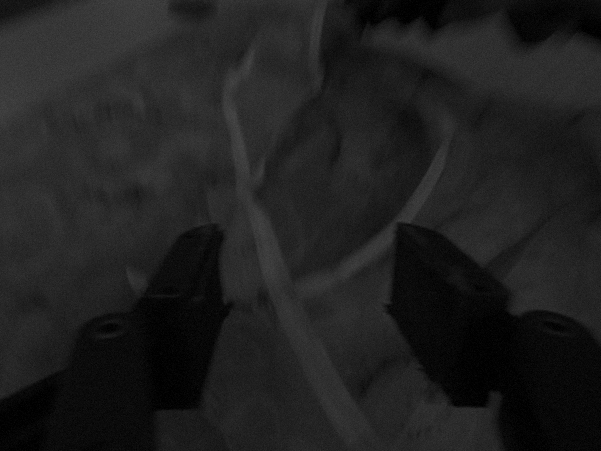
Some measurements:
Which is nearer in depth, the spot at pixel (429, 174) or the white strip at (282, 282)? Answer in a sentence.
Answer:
The white strip at (282, 282) is nearer.
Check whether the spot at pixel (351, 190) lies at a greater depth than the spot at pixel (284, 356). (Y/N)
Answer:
Y
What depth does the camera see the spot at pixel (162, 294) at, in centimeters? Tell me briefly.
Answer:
Close to 7.0 cm.
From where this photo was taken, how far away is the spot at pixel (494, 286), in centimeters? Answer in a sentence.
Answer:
The spot at pixel (494, 286) sits about 7.7 cm away.
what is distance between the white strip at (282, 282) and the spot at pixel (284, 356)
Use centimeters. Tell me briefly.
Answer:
About 3.2 cm apart.
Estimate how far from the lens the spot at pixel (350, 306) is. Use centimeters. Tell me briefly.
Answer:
Approximately 20.0 cm.
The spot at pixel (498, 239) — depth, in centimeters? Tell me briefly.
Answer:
Somewhere near 23.8 cm.
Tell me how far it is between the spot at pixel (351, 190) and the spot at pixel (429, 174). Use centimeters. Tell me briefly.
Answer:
Looks like 5.3 cm.
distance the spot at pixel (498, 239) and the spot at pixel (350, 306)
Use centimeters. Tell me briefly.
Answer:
Roughly 10.1 cm in a straight line.
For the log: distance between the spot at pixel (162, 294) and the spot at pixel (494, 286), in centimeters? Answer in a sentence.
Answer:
It's about 6.0 cm.
